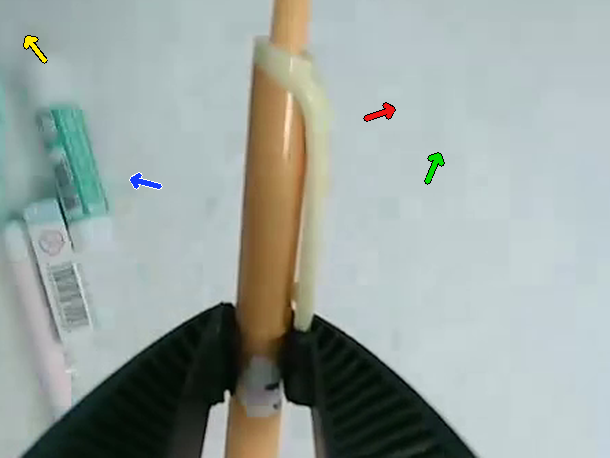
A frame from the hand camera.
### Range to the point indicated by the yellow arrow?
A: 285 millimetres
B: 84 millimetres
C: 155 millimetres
A

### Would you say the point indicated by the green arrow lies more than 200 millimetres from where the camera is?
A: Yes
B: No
A

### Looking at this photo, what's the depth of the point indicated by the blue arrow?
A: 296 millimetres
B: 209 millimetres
A

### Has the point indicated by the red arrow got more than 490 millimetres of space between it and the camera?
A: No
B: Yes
A

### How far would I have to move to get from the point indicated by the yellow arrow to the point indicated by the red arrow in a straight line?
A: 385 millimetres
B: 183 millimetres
B

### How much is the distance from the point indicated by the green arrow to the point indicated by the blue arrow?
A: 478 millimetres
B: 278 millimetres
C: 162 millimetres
C

